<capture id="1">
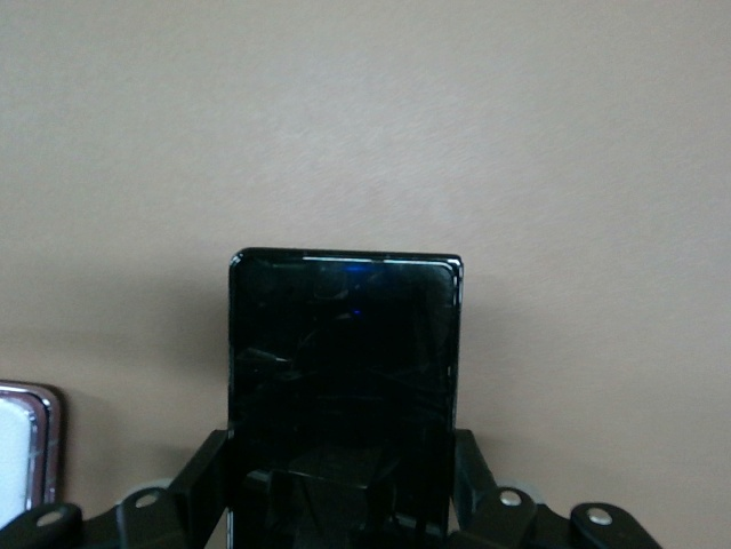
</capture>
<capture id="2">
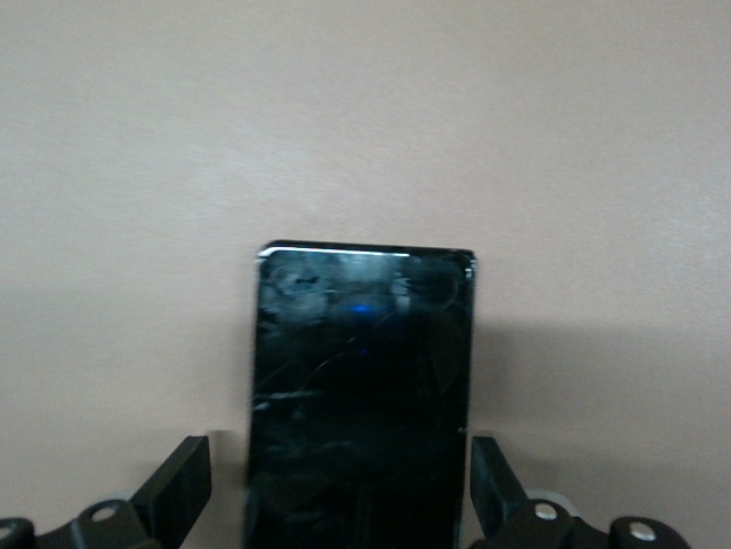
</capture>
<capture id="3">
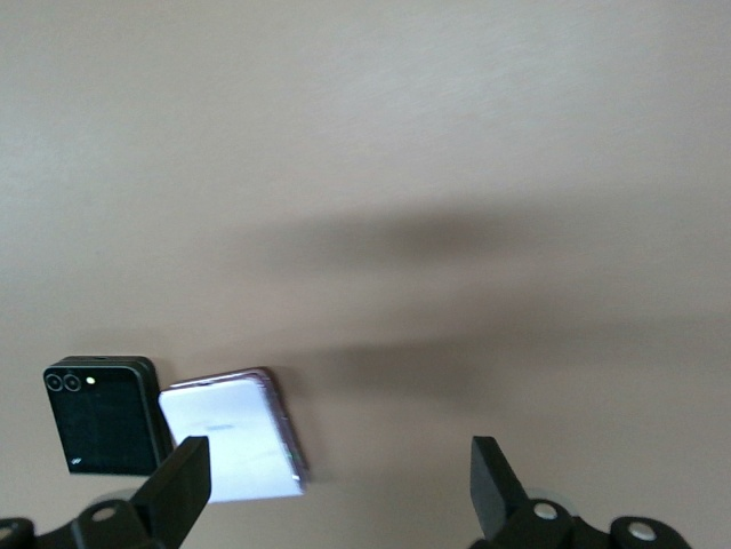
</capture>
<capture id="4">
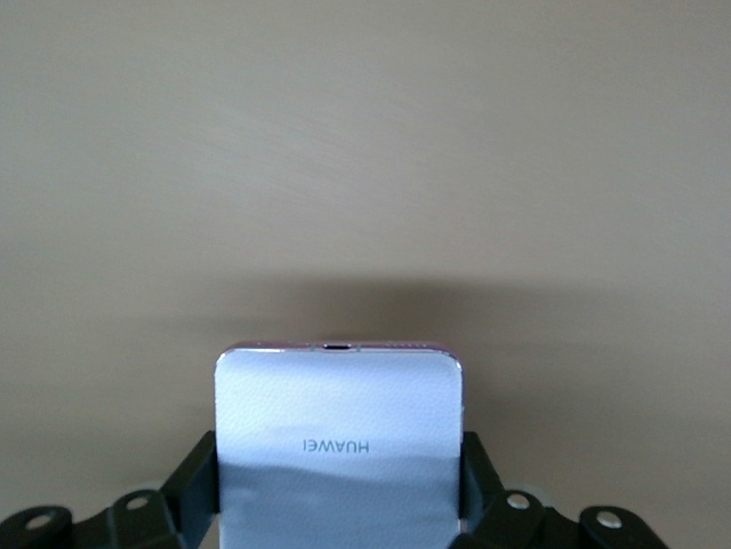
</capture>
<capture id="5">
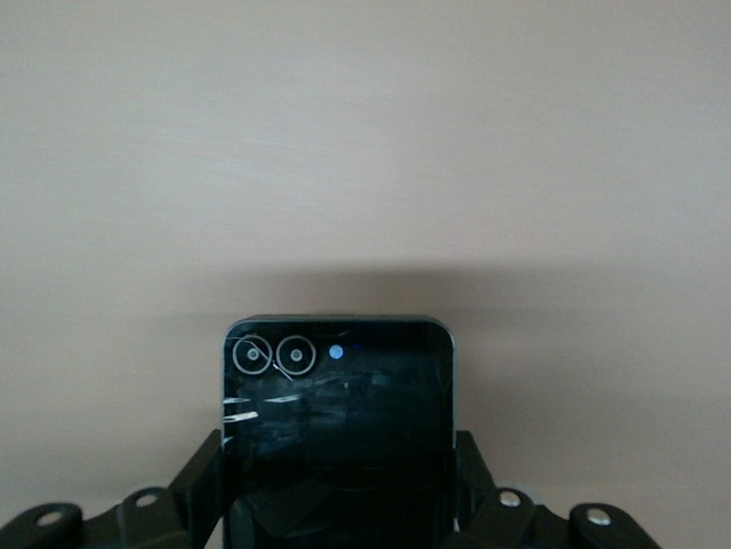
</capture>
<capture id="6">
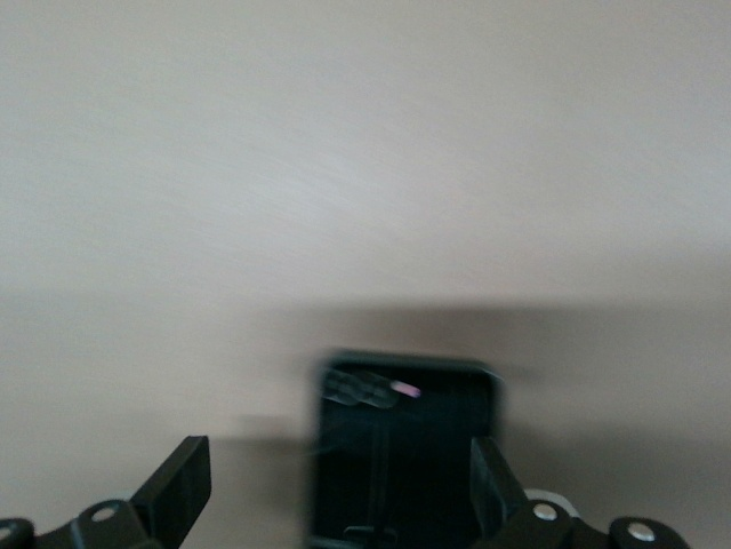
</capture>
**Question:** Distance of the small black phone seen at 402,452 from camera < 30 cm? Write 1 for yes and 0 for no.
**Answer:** 1

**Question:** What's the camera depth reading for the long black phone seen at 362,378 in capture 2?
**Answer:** 14.3 cm

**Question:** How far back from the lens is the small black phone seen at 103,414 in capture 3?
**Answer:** 28.9 cm

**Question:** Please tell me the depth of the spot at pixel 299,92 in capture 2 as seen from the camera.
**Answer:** 15.0 cm

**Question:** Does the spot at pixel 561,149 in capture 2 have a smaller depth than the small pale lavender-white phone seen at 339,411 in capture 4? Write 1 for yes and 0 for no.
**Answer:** 0

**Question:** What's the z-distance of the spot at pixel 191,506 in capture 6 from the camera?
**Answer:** 13.3 cm

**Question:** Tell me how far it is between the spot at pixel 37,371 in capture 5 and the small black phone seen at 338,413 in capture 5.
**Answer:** 15.5 cm

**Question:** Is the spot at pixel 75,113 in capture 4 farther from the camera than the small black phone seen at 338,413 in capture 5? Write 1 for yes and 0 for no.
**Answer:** 1

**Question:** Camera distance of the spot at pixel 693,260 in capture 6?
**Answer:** 16.8 cm

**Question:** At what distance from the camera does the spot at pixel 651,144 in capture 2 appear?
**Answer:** 15.0 cm

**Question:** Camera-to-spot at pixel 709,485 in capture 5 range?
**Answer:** 21.4 cm

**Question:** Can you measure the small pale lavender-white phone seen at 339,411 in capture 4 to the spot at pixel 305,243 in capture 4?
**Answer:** 9.8 cm

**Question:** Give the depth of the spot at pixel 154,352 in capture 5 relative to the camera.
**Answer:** 19.8 cm

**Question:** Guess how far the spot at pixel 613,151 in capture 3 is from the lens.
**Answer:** 21.0 cm

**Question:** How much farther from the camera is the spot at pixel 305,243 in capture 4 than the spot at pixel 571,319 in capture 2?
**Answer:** 5.3 cm

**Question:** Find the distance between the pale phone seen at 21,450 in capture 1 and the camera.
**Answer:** 14.0 cm

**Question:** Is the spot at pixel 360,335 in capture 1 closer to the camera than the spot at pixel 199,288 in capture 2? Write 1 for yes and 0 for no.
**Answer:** 1

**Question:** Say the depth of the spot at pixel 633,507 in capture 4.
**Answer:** 22.3 cm

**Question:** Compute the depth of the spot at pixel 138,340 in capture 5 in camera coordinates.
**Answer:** 19.7 cm

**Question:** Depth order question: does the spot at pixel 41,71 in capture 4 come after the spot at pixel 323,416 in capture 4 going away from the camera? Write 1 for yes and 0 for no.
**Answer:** 1

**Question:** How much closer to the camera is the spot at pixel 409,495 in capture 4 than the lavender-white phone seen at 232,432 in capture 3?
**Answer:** 14.7 cm

